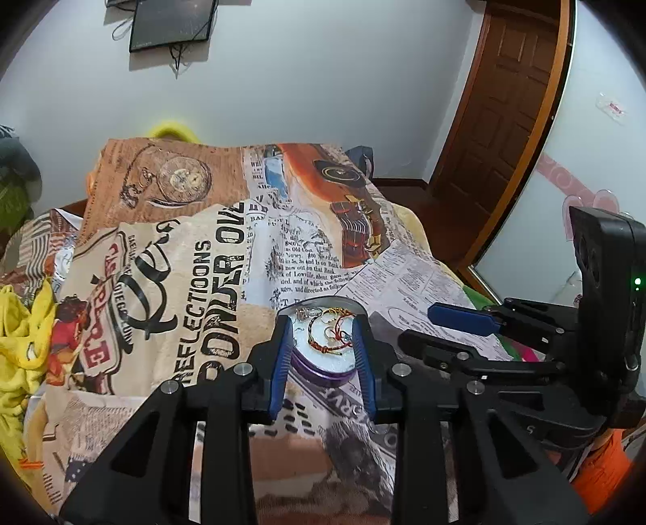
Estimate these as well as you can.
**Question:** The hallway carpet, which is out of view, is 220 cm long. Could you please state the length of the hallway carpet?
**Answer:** The hallway carpet is 220 cm long.

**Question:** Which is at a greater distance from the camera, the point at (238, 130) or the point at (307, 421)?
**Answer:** The point at (238, 130)

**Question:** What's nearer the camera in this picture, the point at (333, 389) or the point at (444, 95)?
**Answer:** The point at (333, 389)

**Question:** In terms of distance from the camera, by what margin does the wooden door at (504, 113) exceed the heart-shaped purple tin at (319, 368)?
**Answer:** 99.4cm

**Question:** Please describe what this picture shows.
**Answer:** Black robotic gripper jaws with blue pads are positioned around an open container of jewelry on a fabric printed with text and pictures, in a room with pale walls and a brown door.

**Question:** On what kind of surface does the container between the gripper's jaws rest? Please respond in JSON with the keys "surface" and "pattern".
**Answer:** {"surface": "fabric cover", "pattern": "printed text and pictures"}

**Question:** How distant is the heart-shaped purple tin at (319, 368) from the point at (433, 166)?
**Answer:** 225.3cm

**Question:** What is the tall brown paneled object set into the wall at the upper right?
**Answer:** A wooden door

